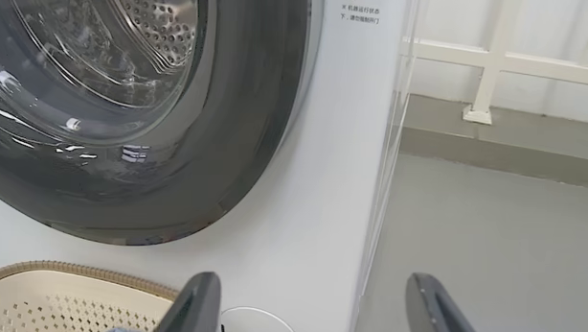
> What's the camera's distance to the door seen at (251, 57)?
Depth: 34.7cm.
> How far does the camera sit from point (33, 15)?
The depth is 49.8cm.
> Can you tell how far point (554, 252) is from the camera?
Looks like 85.0cm.
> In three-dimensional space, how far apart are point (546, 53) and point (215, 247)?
Estimated: 95.2cm.
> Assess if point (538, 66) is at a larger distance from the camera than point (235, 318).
yes
